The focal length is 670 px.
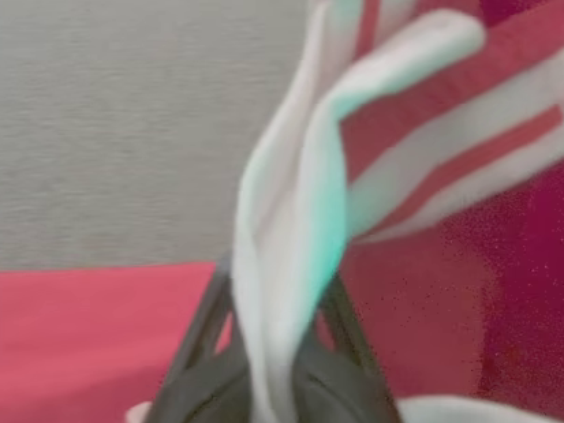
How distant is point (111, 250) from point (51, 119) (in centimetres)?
9.6

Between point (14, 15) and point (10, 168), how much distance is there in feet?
0.477

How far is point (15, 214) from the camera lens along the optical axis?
289 millimetres

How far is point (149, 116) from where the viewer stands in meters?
0.307

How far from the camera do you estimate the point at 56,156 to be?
305 millimetres

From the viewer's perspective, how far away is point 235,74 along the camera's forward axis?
1.028 ft

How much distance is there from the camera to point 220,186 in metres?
0.270

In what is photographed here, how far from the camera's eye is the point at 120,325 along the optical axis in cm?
23.7

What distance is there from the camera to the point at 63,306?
24.9 cm

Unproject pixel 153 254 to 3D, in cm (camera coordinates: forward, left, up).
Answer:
(25.8, 4.9, -1.7)

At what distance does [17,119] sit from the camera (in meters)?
0.330

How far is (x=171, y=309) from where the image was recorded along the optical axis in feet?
0.773

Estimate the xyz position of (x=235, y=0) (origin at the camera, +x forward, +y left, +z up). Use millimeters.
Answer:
(360, 25, 113)

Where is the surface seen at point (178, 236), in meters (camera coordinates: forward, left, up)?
(0.260, 0.040, -0.010)
